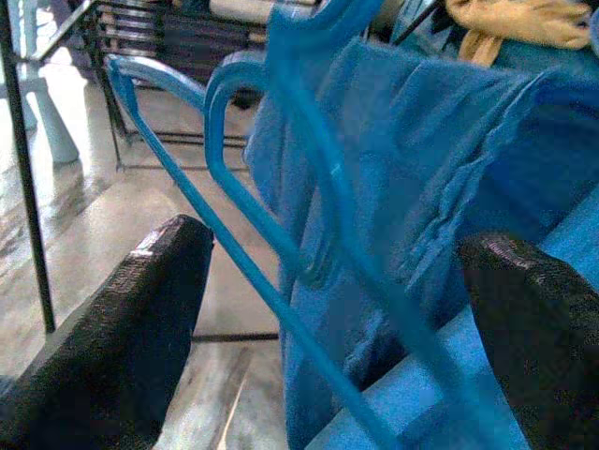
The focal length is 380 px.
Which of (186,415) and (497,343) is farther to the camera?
(186,415)

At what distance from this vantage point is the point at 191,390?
28.52 inches

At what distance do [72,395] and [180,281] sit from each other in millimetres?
29

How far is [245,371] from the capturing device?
767mm

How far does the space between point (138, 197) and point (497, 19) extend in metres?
0.899

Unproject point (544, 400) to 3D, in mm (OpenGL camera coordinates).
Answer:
(46, -34, -71)

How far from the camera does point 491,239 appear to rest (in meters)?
0.091

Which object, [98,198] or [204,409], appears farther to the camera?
[98,198]

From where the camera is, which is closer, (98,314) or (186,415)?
(98,314)

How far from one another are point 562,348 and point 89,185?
3.763 ft

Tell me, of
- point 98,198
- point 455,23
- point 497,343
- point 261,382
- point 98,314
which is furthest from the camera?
point 98,198

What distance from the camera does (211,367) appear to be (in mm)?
761

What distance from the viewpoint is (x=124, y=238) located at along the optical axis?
3.038ft

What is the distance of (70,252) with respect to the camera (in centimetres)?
86.9

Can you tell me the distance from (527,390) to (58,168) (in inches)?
48.08

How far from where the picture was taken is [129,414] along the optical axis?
0.209ft

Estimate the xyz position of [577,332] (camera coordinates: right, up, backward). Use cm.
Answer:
(4.5, -1.8, -6.1)

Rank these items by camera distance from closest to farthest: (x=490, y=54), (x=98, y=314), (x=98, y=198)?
(x=98, y=314), (x=490, y=54), (x=98, y=198)

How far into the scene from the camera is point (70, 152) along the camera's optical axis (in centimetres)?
108.1

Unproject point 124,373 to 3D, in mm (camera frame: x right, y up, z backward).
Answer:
(-28, -24, -60)

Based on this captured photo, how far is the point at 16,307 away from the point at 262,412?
0.534 m

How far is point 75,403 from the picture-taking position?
0.055 metres

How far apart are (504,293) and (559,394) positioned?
0.020m
